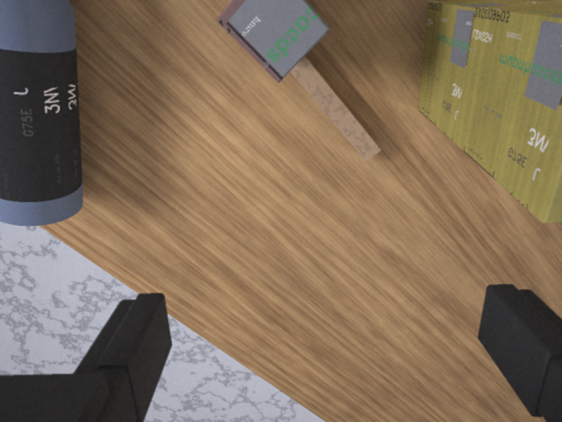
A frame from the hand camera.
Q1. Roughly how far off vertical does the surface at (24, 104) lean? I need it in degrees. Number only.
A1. 62

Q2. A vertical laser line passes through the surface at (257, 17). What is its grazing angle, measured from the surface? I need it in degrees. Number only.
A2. 90

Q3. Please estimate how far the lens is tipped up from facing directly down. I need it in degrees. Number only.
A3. 29

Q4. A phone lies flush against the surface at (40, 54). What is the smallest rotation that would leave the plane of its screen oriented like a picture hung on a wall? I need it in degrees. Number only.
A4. 42

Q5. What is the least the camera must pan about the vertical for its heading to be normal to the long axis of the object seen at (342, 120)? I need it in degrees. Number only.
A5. 48

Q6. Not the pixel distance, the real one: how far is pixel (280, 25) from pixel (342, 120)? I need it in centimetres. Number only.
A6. 9

